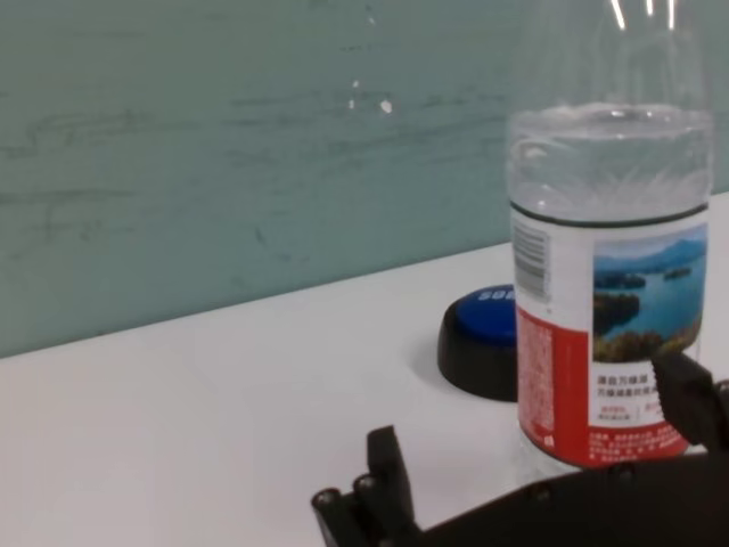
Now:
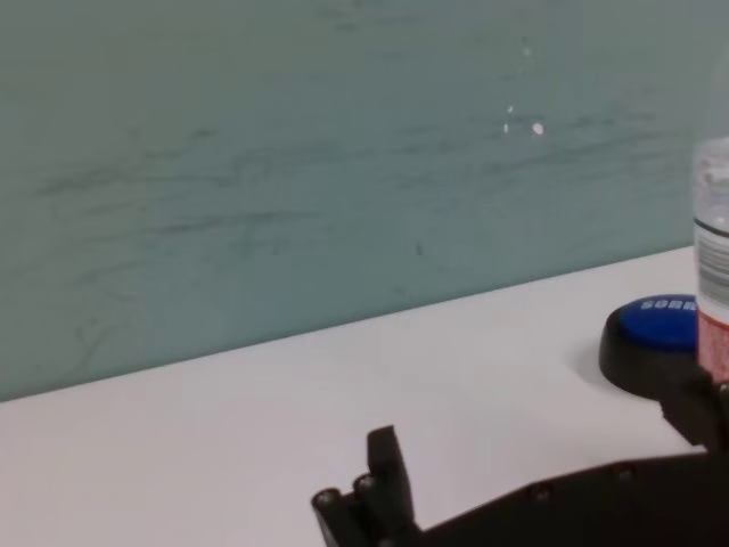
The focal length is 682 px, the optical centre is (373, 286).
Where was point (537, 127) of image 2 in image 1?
[385, 104]
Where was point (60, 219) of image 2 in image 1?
out of view
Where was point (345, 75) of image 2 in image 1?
[163, 34]
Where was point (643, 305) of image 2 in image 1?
[480, 297]
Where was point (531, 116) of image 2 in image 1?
[378, 93]
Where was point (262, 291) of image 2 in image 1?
[69, 282]
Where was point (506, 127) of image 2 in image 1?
[351, 103]
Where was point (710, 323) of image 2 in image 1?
[526, 318]
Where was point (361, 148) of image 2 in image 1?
[185, 120]
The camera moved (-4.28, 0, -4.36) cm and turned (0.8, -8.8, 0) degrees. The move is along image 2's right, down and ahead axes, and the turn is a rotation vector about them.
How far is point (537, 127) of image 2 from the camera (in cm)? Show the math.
In image 1: (385, 104)
Lens distortion: small
With the camera's turn undone = (385, 104) rotated by (-0.8, 8.8, 0) degrees = (491, 112)
Shift in x = 491 − 537 = -46 px
Pixels from centre = 491 − 373 = 118 px
Depth = (focal length × move right − pixels from centre × move ahead) ÷ shift = (682 × (-4.28) − 118 × (-4.36)) ÷ (-46) = (-2918.96 − (-514.48)) ÷ (-46) = -2404.48 ÷ (-46) = 52.3 cm
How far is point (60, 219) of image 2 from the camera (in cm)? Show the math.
In image 1: out of view, so can't triangulate
Depth ≈ 47.1 cm
